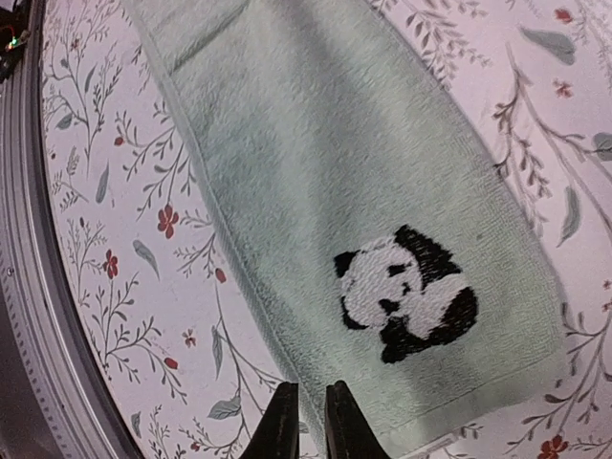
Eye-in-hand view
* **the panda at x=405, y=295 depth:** 13.4 centimetres
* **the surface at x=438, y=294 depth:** 12.9 centimetres
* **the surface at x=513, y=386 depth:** 11.6 centimetres
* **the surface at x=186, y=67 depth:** 17.7 centimetres
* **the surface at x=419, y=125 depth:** 13.6 centimetres
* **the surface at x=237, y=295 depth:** 16.3 centimetres
